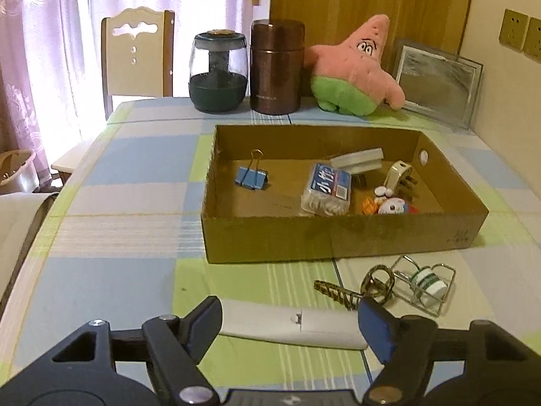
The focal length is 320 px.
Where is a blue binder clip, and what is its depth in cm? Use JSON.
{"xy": [251, 176], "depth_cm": 44.4}
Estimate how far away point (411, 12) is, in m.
0.622
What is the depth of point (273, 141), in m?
0.490
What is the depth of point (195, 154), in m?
0.509
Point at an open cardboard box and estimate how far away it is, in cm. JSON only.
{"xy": [344, 239], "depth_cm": 34.3}
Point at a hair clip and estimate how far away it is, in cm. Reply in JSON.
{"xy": [378, 284], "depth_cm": 32.2}
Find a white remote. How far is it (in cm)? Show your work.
Location: (266, 321)
Edge pixels: (291, 345), (295, 307)
Span in the image = sqrt((295 - 291)**2 + (345 - 307)**2) = 38 px
Real span ~ 3.6 cm
Depth = focal length * real span / span in the image = 320 * 3.6 / 38 = 30.3 cm
